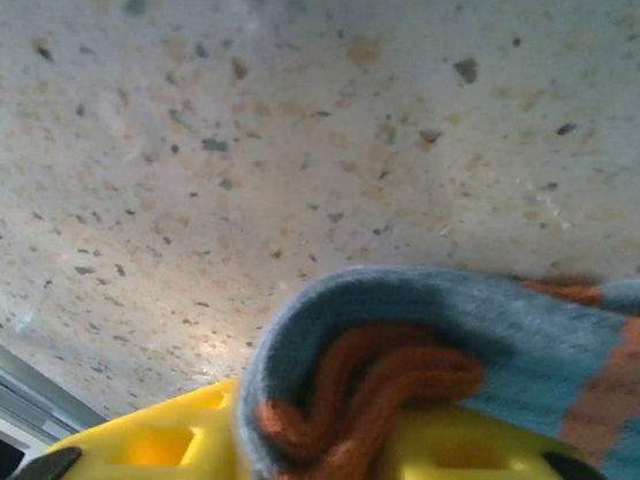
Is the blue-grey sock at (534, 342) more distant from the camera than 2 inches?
Yes.
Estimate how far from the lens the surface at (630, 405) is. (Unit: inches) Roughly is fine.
3 inches.
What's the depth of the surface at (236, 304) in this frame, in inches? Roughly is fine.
4 inches.
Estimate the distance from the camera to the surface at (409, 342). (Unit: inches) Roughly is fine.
3 inches.
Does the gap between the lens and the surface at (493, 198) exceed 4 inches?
No.
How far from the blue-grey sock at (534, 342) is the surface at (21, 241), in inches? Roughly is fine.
4 inches.
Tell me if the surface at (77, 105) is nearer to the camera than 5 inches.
Yes.
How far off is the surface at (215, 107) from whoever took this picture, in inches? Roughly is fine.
2 inches.
